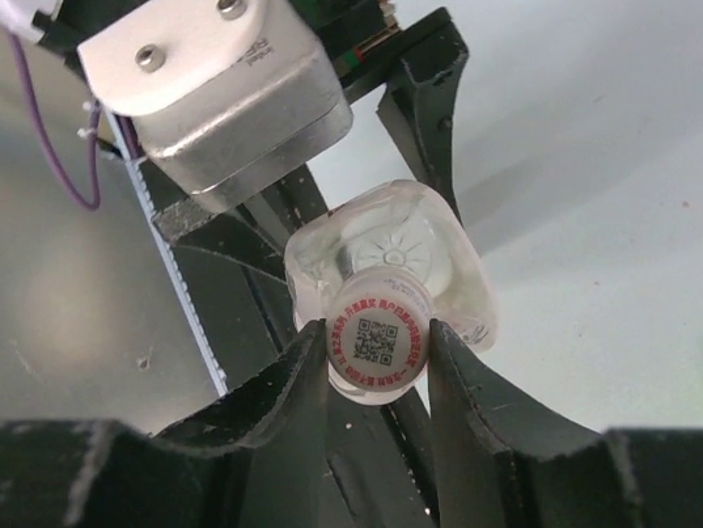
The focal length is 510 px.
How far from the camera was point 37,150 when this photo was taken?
550 millimetres

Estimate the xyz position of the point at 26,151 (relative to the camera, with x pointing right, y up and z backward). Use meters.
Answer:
(-0.339, 0.118, -0.553)

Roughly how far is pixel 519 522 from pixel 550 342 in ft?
1.195

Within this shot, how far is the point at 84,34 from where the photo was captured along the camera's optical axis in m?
0.367

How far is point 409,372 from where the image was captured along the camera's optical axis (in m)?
0.137

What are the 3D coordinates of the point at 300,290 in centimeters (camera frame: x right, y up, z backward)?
(-2.0, -1.0, -20.4)

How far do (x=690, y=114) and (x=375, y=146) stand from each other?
0.249 metres

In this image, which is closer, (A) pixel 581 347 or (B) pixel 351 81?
(B) pixel 351 81

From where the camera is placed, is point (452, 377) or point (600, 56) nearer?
point (452, 377)

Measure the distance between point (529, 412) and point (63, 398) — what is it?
0.539m

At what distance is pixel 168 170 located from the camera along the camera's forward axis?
0.111 m

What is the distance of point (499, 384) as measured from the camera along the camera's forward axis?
0.301ft

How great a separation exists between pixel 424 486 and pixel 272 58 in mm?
377

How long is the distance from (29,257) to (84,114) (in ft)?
0.512

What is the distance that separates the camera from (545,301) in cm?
39.0

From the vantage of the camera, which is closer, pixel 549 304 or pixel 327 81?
pixel 327 81

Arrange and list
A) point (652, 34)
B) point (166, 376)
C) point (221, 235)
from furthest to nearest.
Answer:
1. point (166, 376)
2. point (652, 34)
3. point (221, 235)

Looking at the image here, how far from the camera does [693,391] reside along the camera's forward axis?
353 millimetres

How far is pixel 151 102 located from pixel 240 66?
20mm

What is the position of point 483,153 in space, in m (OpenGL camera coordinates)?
(0.109, 0.090, -0.416)

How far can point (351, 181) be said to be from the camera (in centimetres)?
44.9

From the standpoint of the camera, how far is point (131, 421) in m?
0.483

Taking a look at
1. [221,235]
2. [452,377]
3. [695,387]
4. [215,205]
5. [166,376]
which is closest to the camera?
[452,377]
